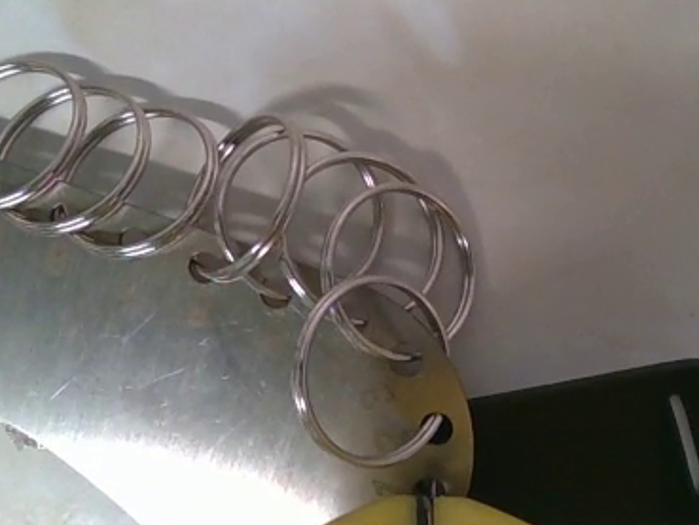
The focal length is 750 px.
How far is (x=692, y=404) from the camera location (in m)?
0.09

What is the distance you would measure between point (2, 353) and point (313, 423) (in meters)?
0.04

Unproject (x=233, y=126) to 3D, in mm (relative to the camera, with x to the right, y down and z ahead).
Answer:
(-16, -19, 106)

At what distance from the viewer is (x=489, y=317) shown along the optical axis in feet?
0.33

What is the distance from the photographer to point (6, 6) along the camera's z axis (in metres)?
0.11

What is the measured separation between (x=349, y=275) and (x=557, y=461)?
38 millimetres

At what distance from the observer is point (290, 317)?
10.1 centimetres

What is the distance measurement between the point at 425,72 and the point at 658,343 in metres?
0.05

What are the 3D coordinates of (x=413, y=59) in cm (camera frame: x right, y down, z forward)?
(0.9, -2.8, 10.2)

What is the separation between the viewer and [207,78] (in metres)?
0.11

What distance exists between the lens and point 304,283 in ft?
0.33

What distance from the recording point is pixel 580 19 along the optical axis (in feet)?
0.32

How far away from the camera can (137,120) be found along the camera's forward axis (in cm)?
10.7

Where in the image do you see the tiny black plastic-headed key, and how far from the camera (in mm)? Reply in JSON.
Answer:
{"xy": [631, 448], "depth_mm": 94}
